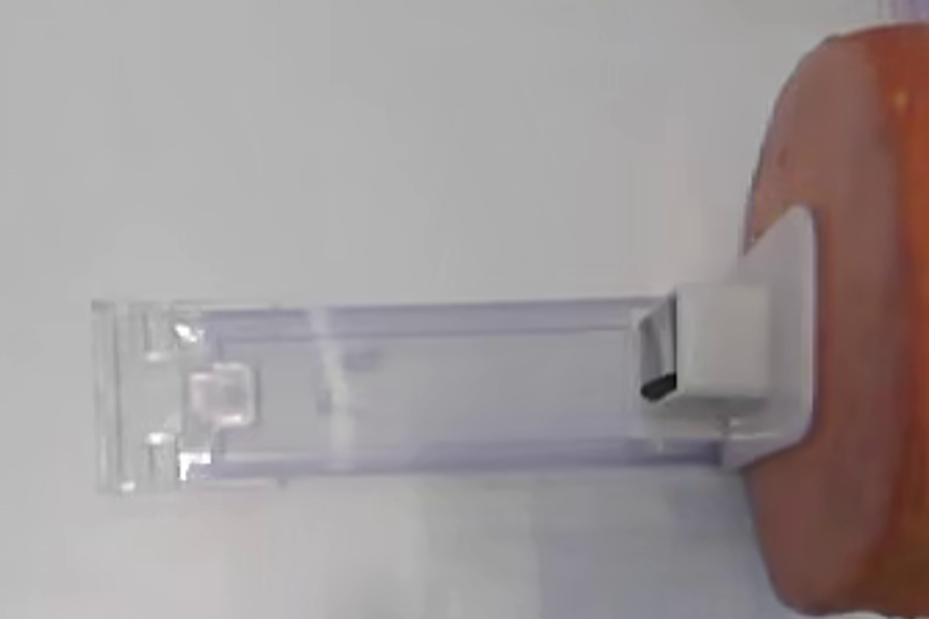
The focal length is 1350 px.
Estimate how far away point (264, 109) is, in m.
0.280
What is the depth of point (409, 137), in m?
0.280
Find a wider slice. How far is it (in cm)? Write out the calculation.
Location: (902, 489)
Endpoints: (894, 26), (894, 614)
Span in pixels = 614 - 26 = 588 px
Actual span ≈ 8.5 cm
Distance = focal length × actual span / span in pixels = 1350 × 8.5 / 588 = 19.5 cm
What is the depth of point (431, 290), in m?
0.278
